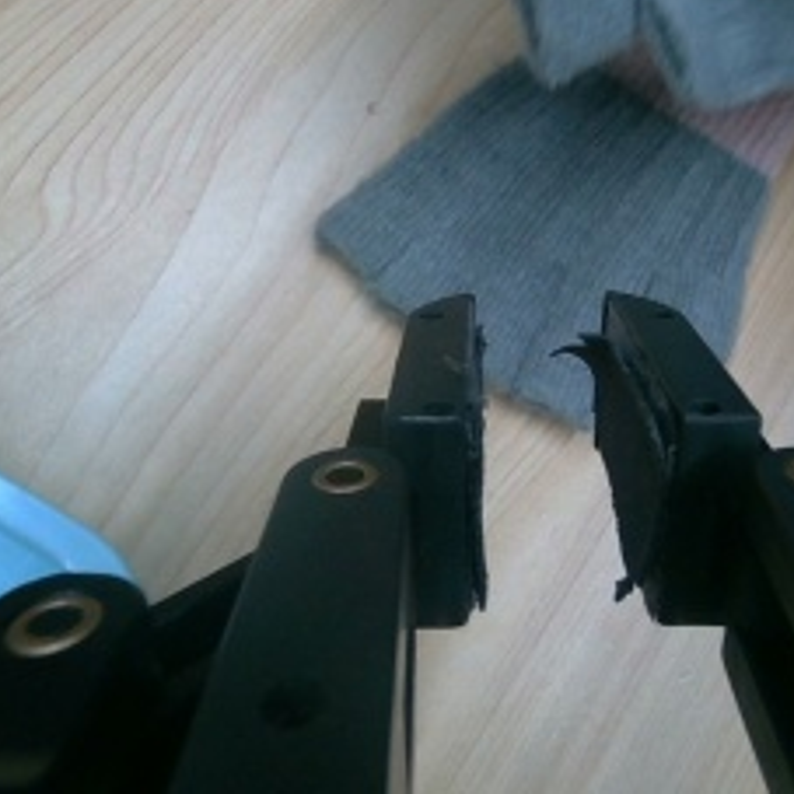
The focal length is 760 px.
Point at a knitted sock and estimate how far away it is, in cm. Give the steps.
Location: (568, 194)
Opposite edges: (396, 161), (741, 276)
Span in pixels = √((741 − 396)² + (276 − 161)²) = 364 px
Physical span ≈ 11.0 cm
Distance = focal length × physical span ÷ span in pixels = 760 × 11.0 ÷ 364 = 23.0 cm
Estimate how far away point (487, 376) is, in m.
0.204
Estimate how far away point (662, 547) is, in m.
0.085
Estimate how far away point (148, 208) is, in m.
0.203
